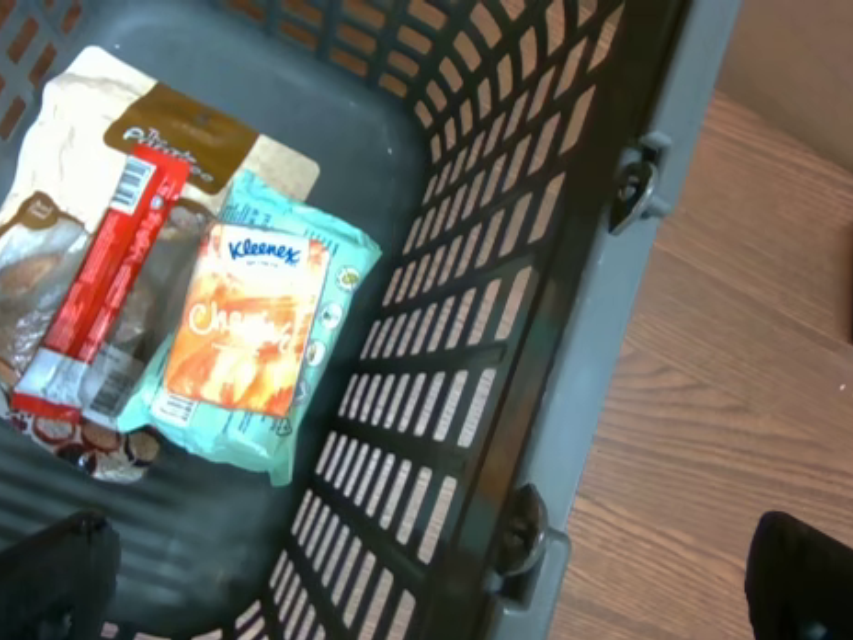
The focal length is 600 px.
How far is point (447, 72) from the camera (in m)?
0.35
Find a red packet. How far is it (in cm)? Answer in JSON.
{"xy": [153, 177], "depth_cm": 33.6}
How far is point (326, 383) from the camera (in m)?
0.38
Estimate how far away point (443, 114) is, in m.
0.37
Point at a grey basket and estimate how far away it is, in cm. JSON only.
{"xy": [497, 131], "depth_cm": 30.3}
